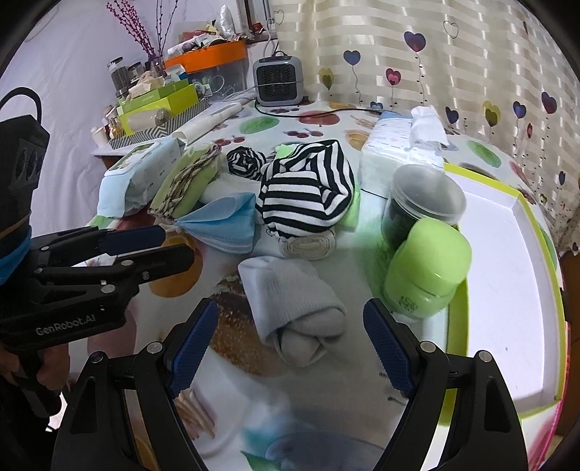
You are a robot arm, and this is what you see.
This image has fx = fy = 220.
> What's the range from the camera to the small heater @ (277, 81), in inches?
16.9 in
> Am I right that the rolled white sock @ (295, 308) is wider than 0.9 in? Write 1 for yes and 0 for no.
1
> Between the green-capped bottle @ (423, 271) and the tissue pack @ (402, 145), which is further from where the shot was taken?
The tissue pack
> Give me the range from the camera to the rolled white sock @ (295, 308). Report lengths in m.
0.121 m
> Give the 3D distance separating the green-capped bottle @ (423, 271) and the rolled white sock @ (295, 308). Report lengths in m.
0.078 m
